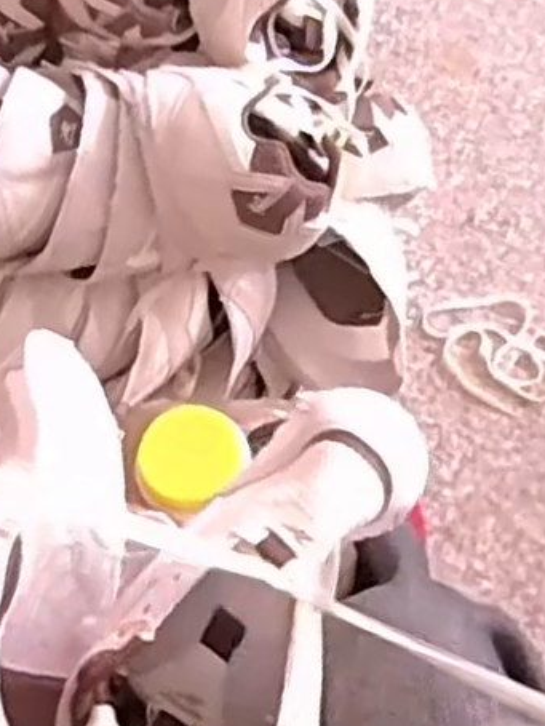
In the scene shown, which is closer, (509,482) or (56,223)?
(56,223)

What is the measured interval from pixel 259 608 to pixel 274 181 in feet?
0.876

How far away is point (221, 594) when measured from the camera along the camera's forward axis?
0.431 metres

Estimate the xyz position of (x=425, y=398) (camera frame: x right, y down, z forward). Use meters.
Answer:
(0.153, 0.036, 0.982)

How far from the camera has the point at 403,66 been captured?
119.7 cm

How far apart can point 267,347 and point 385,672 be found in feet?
1.335

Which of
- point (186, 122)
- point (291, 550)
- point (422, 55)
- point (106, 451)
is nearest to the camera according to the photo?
point (291, 550)

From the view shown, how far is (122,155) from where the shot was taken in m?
0.626

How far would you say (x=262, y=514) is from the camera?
17.13 inches

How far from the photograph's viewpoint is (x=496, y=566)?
0.904 m

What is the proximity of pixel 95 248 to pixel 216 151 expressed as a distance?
116mm

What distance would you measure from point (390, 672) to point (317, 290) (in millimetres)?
373

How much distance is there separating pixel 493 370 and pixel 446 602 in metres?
0.548

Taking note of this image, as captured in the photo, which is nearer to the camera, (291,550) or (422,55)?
(291,550)

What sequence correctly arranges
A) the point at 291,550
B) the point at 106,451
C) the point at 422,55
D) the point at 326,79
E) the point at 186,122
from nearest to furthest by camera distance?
the point at 291,550, the point at 106,451, the point at 186,122, the point at 326,79, the point at 422,55

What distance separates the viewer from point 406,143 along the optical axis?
0.735 m

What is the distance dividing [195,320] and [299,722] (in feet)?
1.187

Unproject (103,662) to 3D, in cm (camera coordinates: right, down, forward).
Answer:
(-6.6, 11.7, 41.1)

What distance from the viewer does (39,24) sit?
2.346 ft

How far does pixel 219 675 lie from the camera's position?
0.440 metres

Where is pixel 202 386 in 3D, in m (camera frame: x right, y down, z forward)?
(-0.052, 0.016, 0.758)

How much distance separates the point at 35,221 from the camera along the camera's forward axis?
0.634m
